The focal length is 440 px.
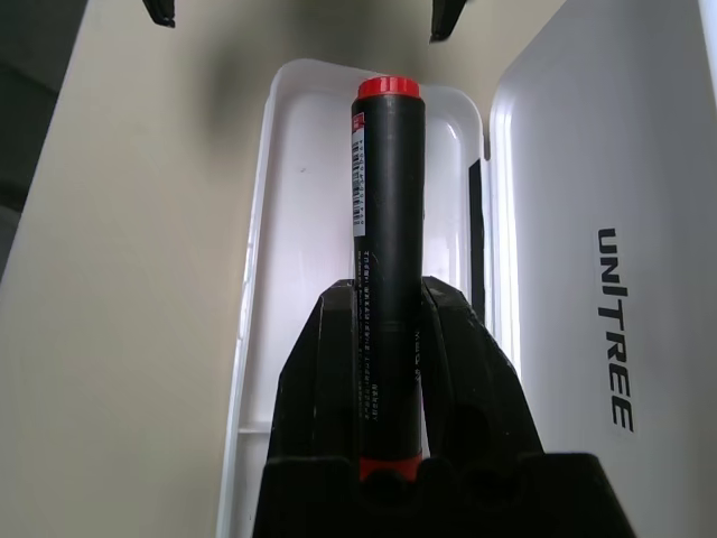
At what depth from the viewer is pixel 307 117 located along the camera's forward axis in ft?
0.582

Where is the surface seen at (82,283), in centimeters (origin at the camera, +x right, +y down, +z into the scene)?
(-9.1, 0.5, 14.9)

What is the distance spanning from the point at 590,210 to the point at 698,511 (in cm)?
7.7

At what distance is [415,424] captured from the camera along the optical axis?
10.6 centimetres

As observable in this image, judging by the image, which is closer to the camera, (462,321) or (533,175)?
(462,321)

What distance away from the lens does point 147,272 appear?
6.05 inches

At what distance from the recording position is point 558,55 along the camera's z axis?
146mm

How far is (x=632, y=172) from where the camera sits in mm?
112

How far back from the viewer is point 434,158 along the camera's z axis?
183 mm

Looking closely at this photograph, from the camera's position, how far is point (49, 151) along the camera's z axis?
15.5cm

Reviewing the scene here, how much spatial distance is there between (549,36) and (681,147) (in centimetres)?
7.7

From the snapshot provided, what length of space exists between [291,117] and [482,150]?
77mm

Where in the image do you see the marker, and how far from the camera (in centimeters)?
(383, 234), 10.5 centimeters

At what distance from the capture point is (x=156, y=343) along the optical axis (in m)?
0.149

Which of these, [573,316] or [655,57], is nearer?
[655,57]

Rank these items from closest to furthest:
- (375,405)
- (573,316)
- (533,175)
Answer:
1. (375,405)
2. (573,316)
3. (533,175)

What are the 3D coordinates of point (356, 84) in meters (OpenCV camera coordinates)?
(0.002, -0.077, 0.186)

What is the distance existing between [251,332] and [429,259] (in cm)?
7.3
